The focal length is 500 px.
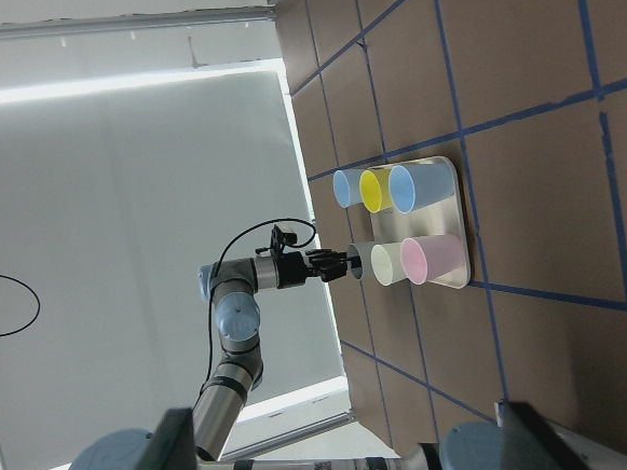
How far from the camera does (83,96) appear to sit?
203.1 centimetres

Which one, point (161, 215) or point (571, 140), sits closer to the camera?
point (571, 140)

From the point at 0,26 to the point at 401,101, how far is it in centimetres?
98.6

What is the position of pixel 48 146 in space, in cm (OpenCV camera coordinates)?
(-106.7, -35.8, 200.4)

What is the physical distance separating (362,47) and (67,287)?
1638mm

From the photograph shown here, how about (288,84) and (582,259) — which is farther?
(288,84)

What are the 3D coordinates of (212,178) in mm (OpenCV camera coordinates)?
(-447, -250, 2209)

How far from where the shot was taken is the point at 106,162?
2072mm

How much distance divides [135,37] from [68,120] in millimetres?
855

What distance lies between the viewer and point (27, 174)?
1987 mm

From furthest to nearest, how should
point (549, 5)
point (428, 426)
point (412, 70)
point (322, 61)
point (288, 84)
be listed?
point (288, 84) > point (322, 61) > point (428, 426) > point (412, 70) > point (549, 5)

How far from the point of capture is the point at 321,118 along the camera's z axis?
4.098ft

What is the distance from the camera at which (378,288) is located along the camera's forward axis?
45.24 inches

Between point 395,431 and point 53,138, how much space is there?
1.71m

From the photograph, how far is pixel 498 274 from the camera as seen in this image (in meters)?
0.76

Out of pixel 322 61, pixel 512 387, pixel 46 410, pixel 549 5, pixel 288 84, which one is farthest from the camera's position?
pixel 46 410

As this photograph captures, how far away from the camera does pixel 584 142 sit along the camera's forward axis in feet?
1.86

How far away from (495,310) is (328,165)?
24.51 inches

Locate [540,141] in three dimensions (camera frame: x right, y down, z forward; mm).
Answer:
(281, -116, 627)

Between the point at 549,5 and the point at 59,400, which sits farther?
the point at 59,400

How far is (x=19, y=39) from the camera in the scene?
1210 millimetres

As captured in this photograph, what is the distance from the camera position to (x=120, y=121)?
2.08 meters

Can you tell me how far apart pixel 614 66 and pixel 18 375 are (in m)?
2.24
